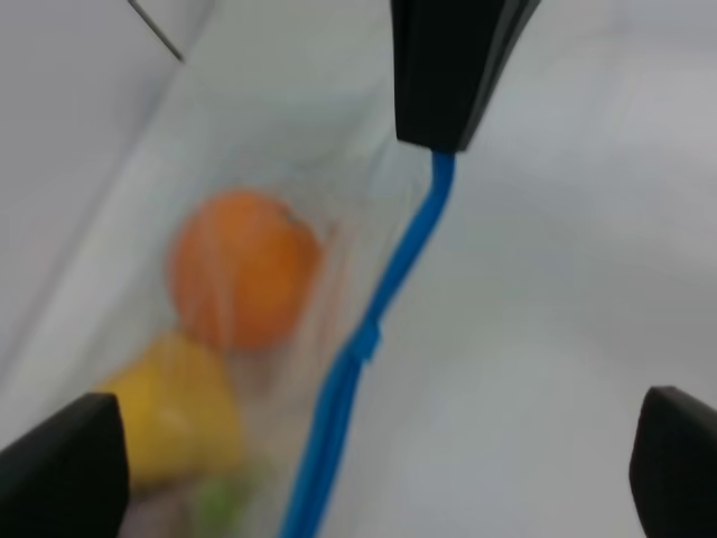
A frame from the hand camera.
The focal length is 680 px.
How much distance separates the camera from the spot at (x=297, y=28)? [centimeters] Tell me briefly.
In this image, the depth of the spot at (x=297, y=28) is roughly 47.8 centimeters.

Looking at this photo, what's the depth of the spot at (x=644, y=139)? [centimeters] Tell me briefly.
Measured from the camera, the spot at (x=644, y=139) is 35.9 centimeters away.

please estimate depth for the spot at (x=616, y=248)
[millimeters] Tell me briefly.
The camera sees the spot at (x=616, y=248) at a depth of 341 millimeters.

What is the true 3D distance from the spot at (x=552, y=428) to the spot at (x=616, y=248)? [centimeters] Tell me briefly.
The 3D distance between the spot at (x=552, y=428) and the spot at (x=616, y=248) comes to 9.6 centimeters.

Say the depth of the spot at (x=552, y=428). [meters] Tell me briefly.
In camera coordinates, the spot at (x=552, y=428) has a depth of 0.316 meters.

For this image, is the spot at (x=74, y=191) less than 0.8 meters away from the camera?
Yes.

